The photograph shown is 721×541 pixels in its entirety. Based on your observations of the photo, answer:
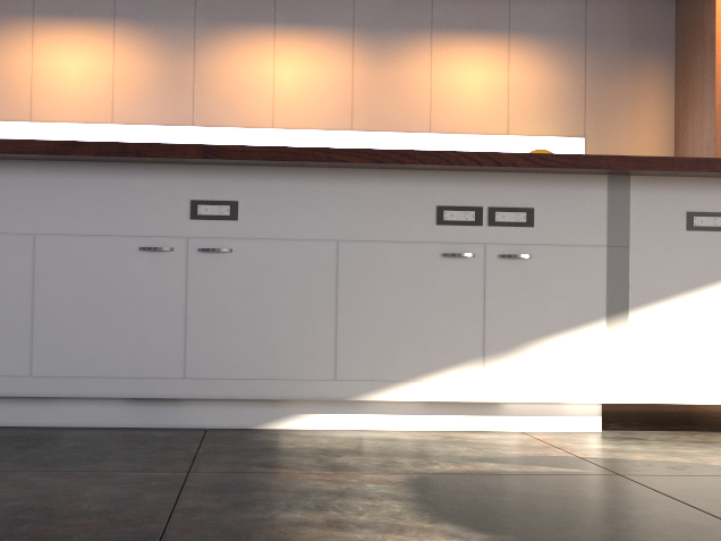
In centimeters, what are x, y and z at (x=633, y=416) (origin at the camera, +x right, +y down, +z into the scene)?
(113, 61, 421)

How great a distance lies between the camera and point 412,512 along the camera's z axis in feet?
6.68

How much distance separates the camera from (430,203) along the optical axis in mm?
3515

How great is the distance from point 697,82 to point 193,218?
383cm

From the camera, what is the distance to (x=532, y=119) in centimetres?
631

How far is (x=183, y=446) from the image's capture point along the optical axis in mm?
2970

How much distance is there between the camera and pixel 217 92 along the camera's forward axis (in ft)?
20.1

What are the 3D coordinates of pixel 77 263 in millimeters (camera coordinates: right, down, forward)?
(-963, -23, 3379)

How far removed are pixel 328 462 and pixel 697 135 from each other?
4172mm

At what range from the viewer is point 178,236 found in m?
3.42

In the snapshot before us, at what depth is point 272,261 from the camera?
3450 millimetres

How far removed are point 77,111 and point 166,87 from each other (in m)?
0.55

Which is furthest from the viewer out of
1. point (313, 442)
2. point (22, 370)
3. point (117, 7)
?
point (117, 7)

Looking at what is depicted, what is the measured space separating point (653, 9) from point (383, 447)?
4386mm

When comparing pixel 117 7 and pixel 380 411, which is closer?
pixel 380 411

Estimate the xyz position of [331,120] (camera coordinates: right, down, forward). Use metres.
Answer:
(-0.18, -0.92, 6.18)

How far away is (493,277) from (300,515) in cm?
172

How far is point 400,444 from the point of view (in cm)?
314

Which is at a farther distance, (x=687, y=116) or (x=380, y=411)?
(x=687, y=116)

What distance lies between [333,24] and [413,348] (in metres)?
3.27

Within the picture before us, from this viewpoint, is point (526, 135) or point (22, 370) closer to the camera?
point (22, 370)

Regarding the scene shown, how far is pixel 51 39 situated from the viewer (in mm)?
6021

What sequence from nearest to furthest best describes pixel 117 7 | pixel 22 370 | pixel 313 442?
pixel 313 442 → pixel 22 370 → pixel 117 7
